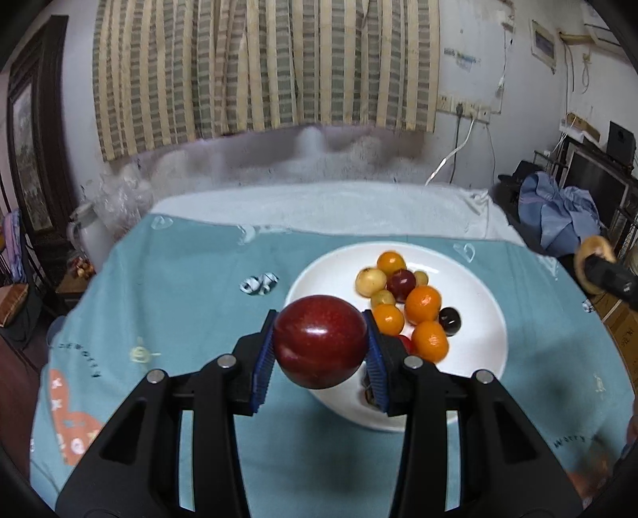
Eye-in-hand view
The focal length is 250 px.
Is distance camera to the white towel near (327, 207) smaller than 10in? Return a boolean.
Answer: false
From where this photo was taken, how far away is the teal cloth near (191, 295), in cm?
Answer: 30.1
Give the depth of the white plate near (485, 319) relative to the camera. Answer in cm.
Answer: 24.2
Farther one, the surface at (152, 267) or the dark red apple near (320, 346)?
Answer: surface at (152, 267)
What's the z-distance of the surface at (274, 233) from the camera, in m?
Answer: 0.415
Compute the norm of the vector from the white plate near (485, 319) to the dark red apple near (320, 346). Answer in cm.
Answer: 26.1
